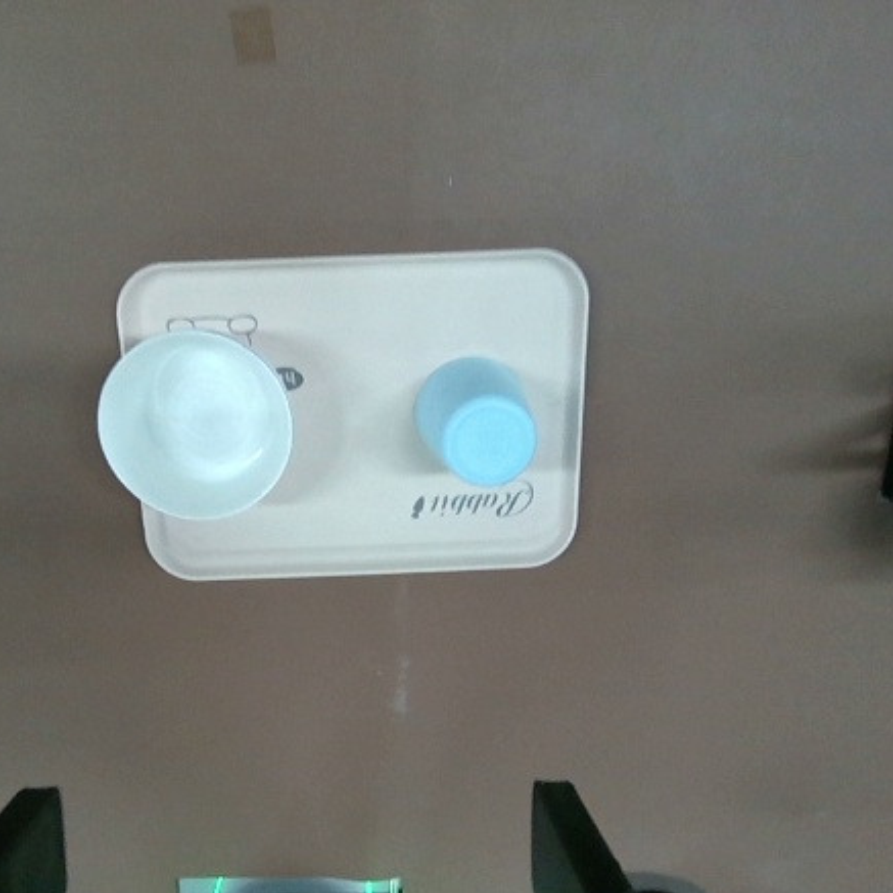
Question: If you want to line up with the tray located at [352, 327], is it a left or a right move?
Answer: right

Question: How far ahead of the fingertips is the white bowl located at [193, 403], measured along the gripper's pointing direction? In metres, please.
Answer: 0.367 m or so.

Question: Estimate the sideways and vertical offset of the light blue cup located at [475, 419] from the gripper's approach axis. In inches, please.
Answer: Move the gripper 3.2 in to the right and 3.2 in up.

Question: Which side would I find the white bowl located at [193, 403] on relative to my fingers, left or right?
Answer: Left for the white bowl located at [193, 403].

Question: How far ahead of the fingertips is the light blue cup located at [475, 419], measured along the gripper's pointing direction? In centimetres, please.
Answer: Approx. 29.7 cm.

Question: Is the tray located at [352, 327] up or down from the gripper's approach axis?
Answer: For pointing at the tray located at [352, 327], the required vertical shift in gripper coordinates is up.

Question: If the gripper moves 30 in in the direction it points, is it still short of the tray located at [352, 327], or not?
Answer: no

